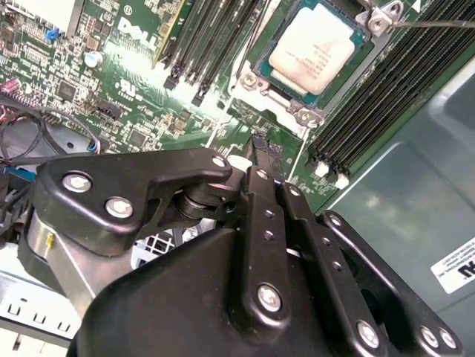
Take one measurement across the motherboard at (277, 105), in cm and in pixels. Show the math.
Physical size ≈ 28.5 cm
Endpoints: (29, 105), (420, 105)
Size in the image = 420 - 29 = 391 px
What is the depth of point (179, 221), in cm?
10.7
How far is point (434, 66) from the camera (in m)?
0.192
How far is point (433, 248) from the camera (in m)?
0.155
